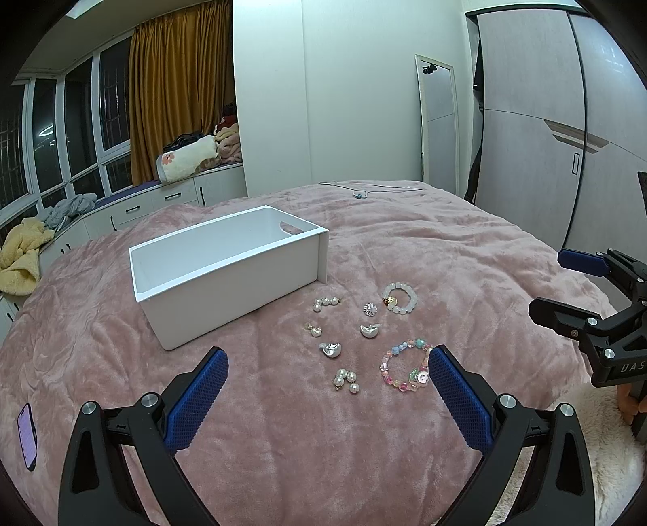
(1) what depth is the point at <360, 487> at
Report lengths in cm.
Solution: 16.8
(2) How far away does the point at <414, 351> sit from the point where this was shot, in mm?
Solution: 300
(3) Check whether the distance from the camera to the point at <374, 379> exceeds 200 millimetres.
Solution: Yep.
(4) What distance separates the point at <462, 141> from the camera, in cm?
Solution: 154.8
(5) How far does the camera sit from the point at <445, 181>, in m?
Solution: 1.671
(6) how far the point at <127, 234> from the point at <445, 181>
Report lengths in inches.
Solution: 78.4
